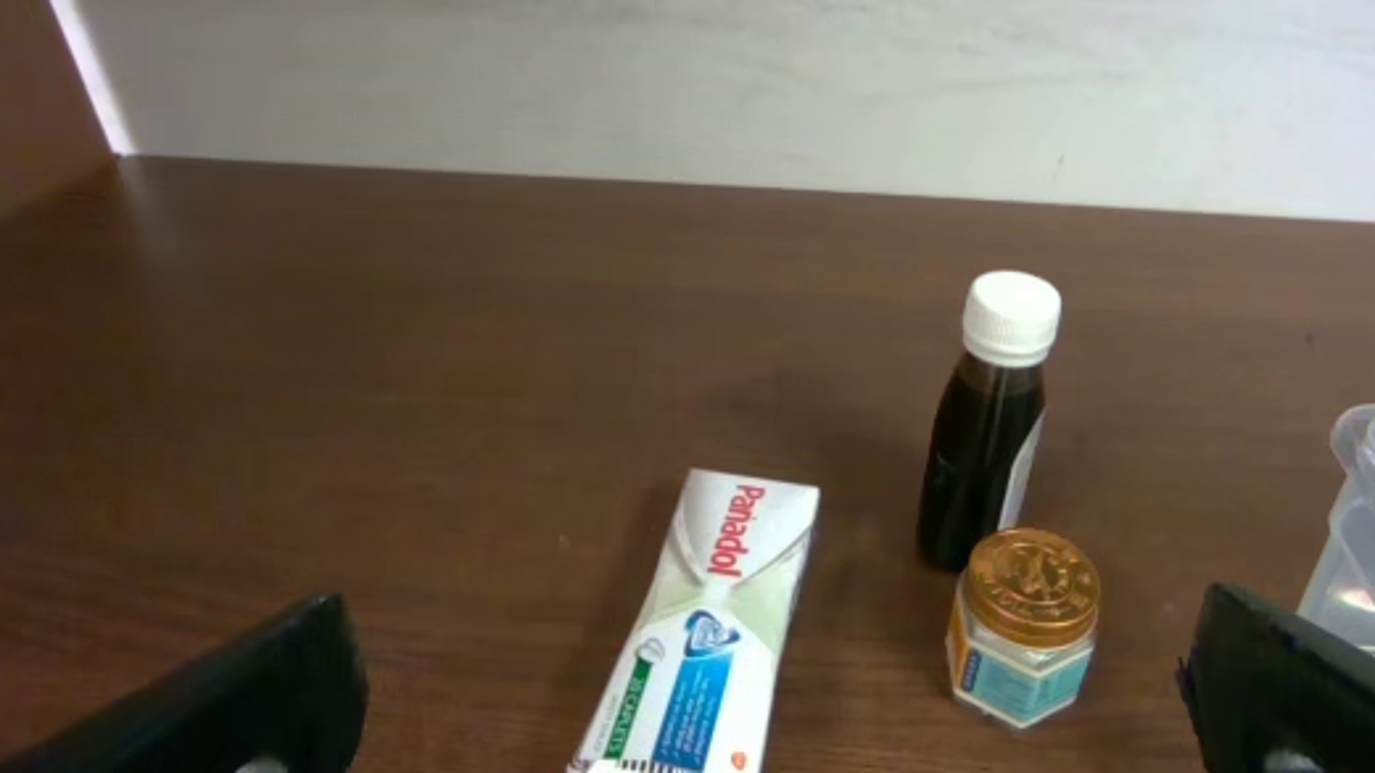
To reach the shiny embossed gold lid, the white cardboard Panadol box at <671, 742> would have to move horizontally in the image, toward the right.
Horizontal move in the image needed to bring the dark bottle to the white cardboard Panadol box at <671, 742>: left.
Toward the shiny embossed gold lid, the white cardboard Panadol box at <671, 742> must move in the image in this vertical direction: up.
Considering only the image's vertical axis, the way the dark bottle lies from the shiny embossed gold lid is up.
